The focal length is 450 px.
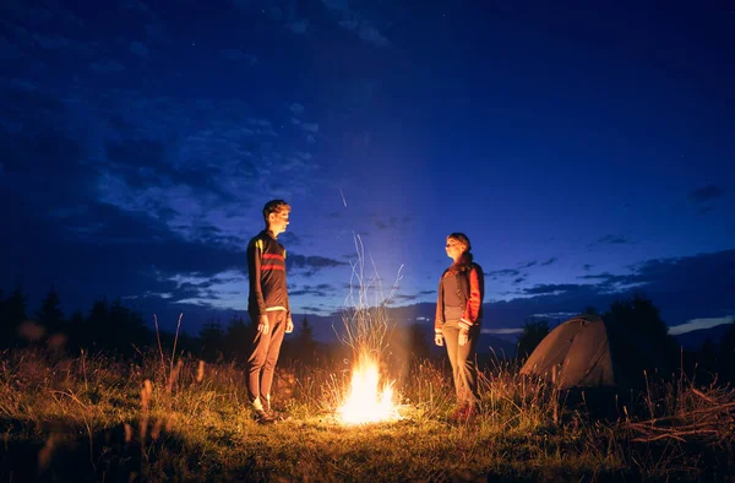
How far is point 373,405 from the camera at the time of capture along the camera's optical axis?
6.92m

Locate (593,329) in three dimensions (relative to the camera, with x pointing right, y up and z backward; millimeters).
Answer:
(4702, -1822, -9352)

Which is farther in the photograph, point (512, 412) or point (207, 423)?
point (512, 412)

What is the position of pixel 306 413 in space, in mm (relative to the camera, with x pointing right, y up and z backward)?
(-884, -2510, -6555)

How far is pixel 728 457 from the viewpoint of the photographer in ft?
15.6

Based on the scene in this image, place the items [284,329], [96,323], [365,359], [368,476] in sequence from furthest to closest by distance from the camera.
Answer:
[96,323]
[365,359]
[284,329]
[368,476]

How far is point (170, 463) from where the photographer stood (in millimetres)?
4090

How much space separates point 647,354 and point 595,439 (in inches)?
203

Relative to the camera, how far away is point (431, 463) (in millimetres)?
4332

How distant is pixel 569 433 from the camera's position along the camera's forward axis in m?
5.35

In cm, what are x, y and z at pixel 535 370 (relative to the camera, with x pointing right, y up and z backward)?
(368, -283, -983)

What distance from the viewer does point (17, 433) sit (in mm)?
4590

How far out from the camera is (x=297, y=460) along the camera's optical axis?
14.7ft

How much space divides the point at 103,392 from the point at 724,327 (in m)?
24.0

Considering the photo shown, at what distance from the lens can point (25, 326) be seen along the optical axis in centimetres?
2711

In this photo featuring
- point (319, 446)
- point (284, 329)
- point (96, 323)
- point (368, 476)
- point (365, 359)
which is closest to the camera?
point (368, 476)

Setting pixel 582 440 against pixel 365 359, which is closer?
pixel 582 440

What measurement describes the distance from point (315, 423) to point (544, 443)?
287 centimetres

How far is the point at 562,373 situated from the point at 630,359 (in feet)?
4.55

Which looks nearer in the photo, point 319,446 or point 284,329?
point 319,446

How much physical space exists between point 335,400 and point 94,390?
3.64 m

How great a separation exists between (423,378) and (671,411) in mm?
4571

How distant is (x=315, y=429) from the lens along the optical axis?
565cm
